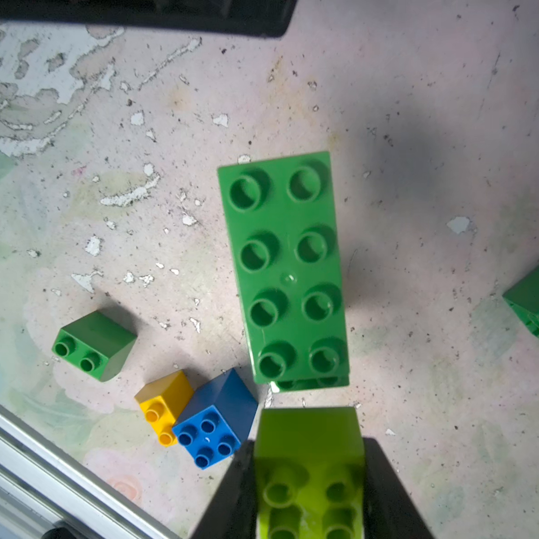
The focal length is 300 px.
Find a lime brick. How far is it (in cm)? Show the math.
Position in the image: (310, 434)
Edges: (255, 472), (365, 472)
Apparent span = 365 - 255 = 110 px
True span ≈ 3.0 cm
Depth = focal length * true span / apparent span = 300 * 3.0 / 110 = 8.2 cm
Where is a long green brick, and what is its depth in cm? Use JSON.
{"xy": [287, 266], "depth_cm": 8.9}
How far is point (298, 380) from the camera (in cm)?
10.0
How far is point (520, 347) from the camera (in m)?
0.194
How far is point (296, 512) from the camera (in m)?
0.084
